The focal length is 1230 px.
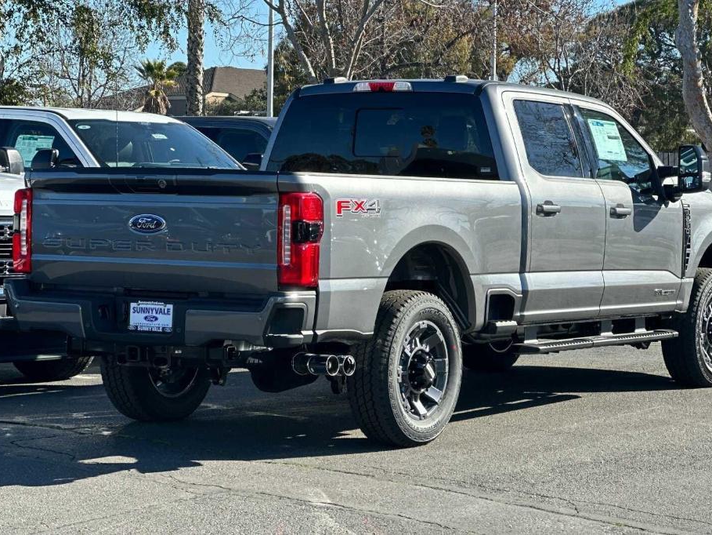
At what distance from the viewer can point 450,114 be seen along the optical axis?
799 centimetres

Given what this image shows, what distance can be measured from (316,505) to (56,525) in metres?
1.17

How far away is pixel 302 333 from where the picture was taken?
246 inches

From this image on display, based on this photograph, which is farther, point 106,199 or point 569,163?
point 569,163

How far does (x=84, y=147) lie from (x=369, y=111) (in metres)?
3.36

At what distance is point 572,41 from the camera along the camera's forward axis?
1269 inches

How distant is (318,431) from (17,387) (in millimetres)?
3085

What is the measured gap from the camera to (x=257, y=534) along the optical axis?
17.0 feet

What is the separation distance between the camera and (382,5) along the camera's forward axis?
2336 cm

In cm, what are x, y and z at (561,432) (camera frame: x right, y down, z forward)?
(127, 102, 756)

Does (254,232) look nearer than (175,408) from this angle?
Yes

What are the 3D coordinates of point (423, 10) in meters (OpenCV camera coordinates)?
(1.33, -5.06, 24.18)

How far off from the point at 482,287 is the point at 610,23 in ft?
101

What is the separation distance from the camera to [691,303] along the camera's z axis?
369 inches

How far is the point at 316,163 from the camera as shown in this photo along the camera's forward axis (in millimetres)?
8440

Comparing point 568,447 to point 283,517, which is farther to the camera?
point 568,447

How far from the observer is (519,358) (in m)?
11.3

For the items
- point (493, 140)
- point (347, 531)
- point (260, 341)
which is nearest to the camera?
point (347, 531)

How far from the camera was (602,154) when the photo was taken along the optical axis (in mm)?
8750

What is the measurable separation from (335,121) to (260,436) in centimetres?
227

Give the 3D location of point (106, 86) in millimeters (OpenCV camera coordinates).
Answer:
(-8644, -6246, 42488)

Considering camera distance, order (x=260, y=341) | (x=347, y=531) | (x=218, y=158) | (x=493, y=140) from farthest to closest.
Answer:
(x=218, y=158), (x=493, y=140), (x=260, y=341), (x=347, y=531)

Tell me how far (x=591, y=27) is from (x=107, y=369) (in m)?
29.6
